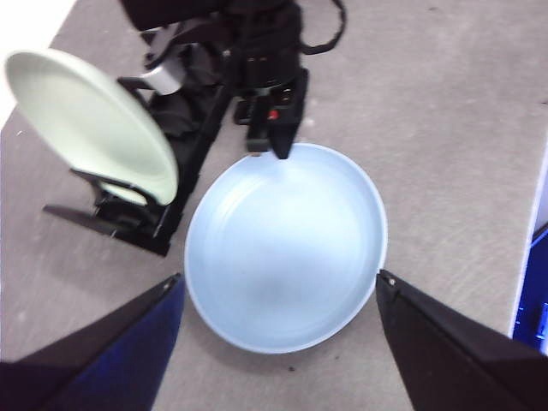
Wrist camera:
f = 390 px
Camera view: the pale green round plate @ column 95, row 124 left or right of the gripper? I'm going with left.
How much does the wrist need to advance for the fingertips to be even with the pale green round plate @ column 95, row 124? About 310 mm along the axis.
